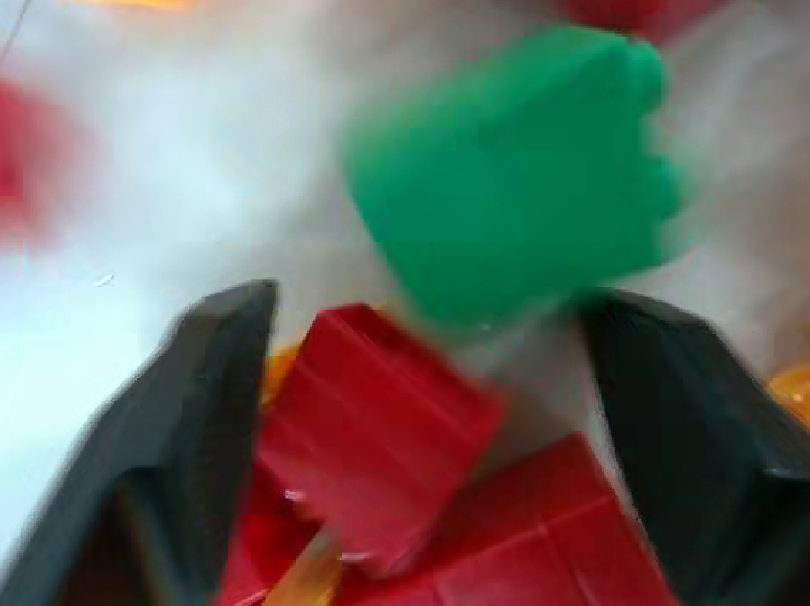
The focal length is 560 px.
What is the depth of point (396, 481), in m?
0.083
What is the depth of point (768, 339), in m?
0.093
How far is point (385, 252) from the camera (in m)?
0.085
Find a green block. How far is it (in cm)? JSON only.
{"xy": [511, 187], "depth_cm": 7.9}
